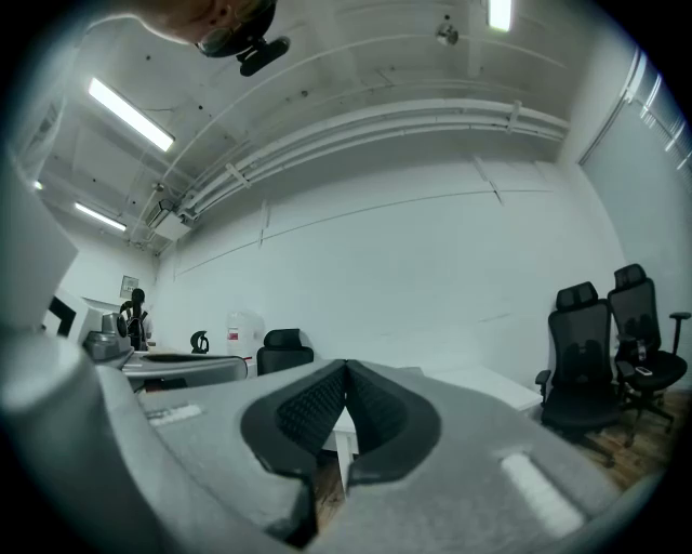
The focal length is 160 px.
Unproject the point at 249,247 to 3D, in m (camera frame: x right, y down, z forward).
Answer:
(-1.189, -0.348, 1.773)

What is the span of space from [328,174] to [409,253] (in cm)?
136.1

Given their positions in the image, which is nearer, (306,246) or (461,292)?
(461,292)

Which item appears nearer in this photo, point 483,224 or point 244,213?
point 483,224

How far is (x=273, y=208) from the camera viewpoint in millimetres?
1851

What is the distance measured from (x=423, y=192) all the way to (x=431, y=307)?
105.5cm

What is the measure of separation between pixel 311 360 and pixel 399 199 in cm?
156.4

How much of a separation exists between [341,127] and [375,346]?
1.902m

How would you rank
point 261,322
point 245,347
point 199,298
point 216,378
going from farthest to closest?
1. point 199,298
2. point 261,322
3. point 245,347
4. point 216,378

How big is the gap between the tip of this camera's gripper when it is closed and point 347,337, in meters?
1.170

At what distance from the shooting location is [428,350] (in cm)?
101.9

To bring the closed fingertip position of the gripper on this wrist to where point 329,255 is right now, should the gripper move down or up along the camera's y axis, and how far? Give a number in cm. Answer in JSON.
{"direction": "up", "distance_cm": 23.3}

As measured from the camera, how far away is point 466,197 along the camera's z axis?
1.220 m

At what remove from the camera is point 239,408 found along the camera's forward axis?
0.153 feet

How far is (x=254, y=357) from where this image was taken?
125.1cm

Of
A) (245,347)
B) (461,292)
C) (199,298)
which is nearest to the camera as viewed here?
(461,292)

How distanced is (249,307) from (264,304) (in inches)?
8.56

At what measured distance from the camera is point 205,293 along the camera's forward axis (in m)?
1.831

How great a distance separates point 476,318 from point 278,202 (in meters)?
2.339

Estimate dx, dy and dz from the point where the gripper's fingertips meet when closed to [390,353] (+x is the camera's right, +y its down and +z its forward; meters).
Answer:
(0.312, 0.499, 0.980)

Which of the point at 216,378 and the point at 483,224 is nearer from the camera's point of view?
the point at 216,378

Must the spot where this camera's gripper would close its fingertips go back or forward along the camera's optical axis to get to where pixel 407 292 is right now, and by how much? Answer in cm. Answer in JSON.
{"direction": "forward", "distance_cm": 106.4}

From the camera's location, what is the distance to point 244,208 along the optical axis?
204.4cm

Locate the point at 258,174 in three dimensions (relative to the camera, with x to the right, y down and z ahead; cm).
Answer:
(-99.7, -113.4, 152.0)

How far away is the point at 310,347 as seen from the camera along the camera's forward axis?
1.255 meters

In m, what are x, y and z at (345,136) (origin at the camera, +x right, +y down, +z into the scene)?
(-0.026, -1.285, 1.238)

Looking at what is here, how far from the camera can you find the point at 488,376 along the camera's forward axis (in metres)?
0.696
